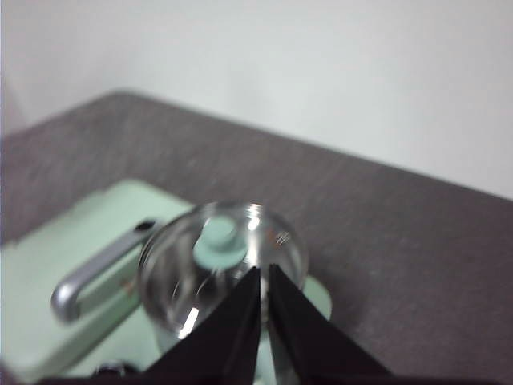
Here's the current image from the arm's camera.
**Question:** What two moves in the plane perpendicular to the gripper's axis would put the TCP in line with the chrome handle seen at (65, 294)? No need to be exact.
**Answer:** Left by 18 centimetres, down by 14 centimetres.

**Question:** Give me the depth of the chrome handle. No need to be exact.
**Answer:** 34 centimetres.

